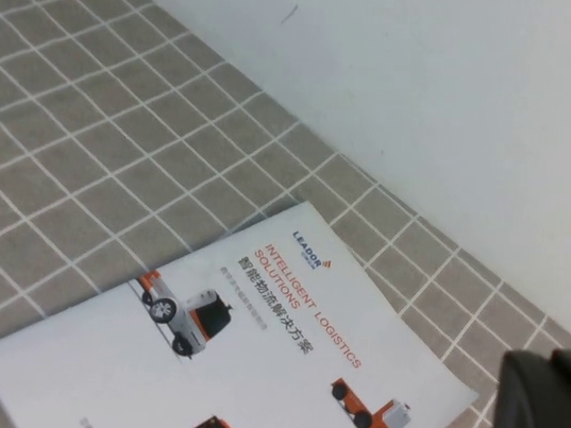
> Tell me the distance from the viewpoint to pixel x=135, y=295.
Approx. 46.8 centimetres.
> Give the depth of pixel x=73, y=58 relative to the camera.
Approx. 60.5 centimetres.
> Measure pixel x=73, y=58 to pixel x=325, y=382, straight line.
Approx. 37.3 centimetres.
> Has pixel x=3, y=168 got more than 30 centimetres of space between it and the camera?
Yes.
